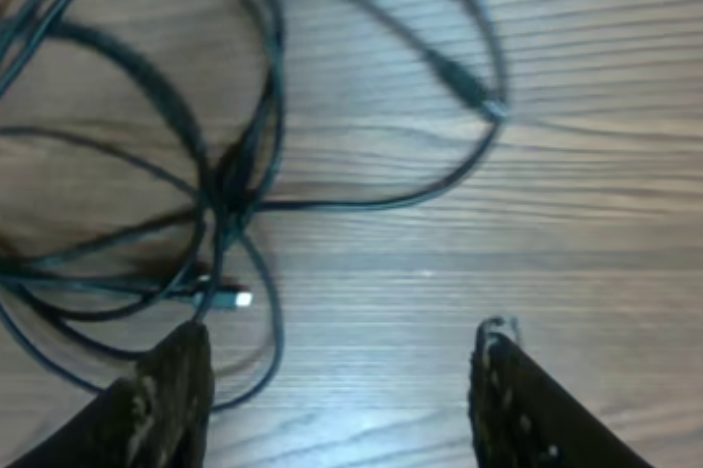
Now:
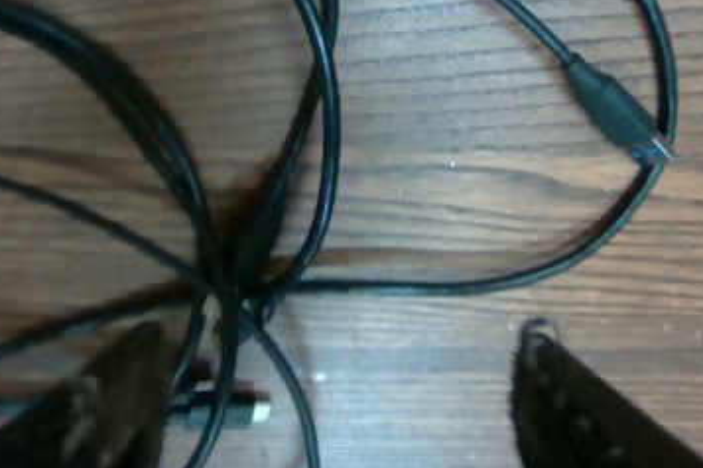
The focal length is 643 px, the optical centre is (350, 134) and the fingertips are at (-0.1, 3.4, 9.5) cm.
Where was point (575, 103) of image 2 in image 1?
[441, 81]
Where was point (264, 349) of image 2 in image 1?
[246, 251]
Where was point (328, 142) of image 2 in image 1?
[279, 112]
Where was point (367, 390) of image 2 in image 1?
[314, 283]
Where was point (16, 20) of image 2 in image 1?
[87, 39]
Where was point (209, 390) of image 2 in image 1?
[206, 280]
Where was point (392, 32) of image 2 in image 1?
[320, 40]
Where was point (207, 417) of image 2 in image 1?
[202, 296]
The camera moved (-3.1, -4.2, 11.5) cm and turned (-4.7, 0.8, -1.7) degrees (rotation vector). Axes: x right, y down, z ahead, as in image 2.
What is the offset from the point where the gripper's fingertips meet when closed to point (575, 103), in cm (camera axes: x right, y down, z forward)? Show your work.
In image 1: (441, 81)
Lens distortion: small
Without the rotation = (441, 81) rotated by (4.7, -0.8, 1.7) degrees = (435, 30)
Parallax in x = 435 - 575 = -140 px
Pixels from centre = 435 - 350 = 85 px
Depth = (focal length · move right - pixels from centre · move ahead) / parallax = (643 · (-3.1) - 85 · 11.5) / (-140) = (-1993.3 - 977.5) / (-140) = -2970.8 / (-140) = 21.2 cm
Right of the camera = (x - centre x) · depth / focal length = (575 - 350) · 21.2 / 643 = 7.4 cm
Down from the camera = (y - centre y) · depth / focal length = (103 - 134) · 21.2 / 643 = -1.0 cm
Offset = (right, down, depth) - fingertips = (7.4, -1.0, 21.2) - (-0.1, 3.4, 9.5) = (7.5, -4.4, 11.7) cm
Would closing now pinch that exact spot? no
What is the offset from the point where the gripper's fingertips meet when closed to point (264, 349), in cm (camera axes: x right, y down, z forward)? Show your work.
In image 1: (246, 251)
Lens distortion: small
Without the rotation = (246, 251) rotated by (4.7, -0.8, 1.7) degrees = (235, 194)
Parallax in y = 194 - 349 = -155 px
Pixels from centre = 194 - 134 = 60 px
Depth = (focal length · move down - pixels from centre · move ahead) / parallax = (643 · (-4.2) - 60 · 11.5) / (-155) = (-2700.6 - 690) / (-155) = -3390.6 / (-155) = 21.9 cm
Right of the camera = (x - centre x) · depth / focal length = (264 - 350) · 21.9 / 643 = -2.9 cm
Down from the camera = (y - centre y) · depth / focal length = (349 - 134) · 21.9 / 643 = 7.3 cm
Offset = (right, down, depth) - fingertips = (-2.9, 7.3, 21.9) - (-0.1, 3.4, 9.5) = (-2.8, 3.9, 12.4) cm
Would closing now pinch that exact spot? no
